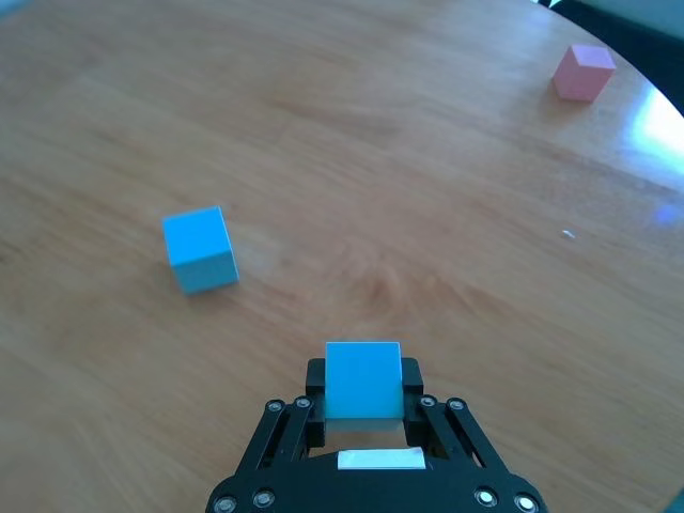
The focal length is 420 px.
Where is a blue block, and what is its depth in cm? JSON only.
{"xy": [198, 241], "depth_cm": 20.8}
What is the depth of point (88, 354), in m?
0.20
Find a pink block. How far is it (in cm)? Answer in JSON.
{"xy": [583, 74], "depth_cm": 32.8}
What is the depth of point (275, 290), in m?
0.23
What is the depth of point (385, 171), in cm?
28.6
